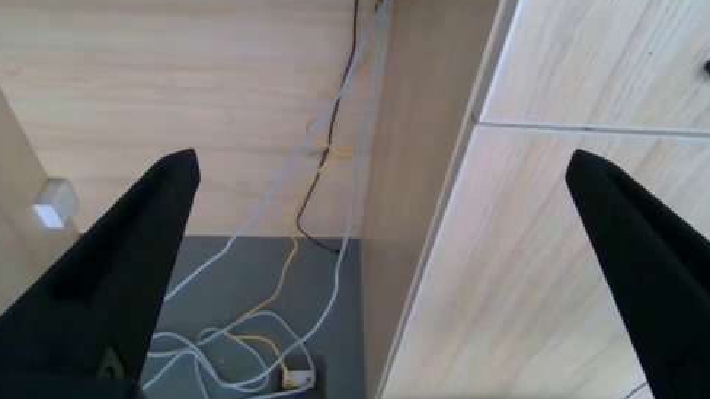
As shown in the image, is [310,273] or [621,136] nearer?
[621,136]

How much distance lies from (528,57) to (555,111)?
5.2 cm

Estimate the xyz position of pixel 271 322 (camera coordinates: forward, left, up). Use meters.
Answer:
(1.217, 0.208, -0.311)

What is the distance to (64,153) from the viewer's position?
113.1cm

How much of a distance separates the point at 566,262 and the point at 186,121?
85.5cm

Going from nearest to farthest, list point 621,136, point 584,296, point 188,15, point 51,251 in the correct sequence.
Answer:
point 621,136 → point 584,296 → point 188,15 → point 51,251

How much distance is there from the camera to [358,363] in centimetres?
117.3

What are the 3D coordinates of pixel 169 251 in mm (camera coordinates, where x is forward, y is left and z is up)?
(109, 42, -12)

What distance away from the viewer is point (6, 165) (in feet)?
3.329

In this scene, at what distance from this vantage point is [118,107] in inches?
40.56

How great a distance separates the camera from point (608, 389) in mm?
755

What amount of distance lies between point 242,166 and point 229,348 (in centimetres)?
44.4

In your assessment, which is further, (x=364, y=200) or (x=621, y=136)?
(x=364, y=200)

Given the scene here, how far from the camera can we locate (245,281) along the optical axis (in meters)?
1.281

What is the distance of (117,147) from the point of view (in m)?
1.121

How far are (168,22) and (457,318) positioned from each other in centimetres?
73.8

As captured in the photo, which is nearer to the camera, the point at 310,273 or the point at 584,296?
the point at 584,296

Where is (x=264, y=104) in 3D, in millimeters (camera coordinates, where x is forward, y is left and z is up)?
(1029, 193, 204)

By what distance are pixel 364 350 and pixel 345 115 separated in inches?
22.17

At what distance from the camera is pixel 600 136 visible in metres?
0.360

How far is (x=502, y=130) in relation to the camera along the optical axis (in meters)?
0.364

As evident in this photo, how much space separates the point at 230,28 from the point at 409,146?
1.517 ft

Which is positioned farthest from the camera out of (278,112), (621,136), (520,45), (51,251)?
(51,251)
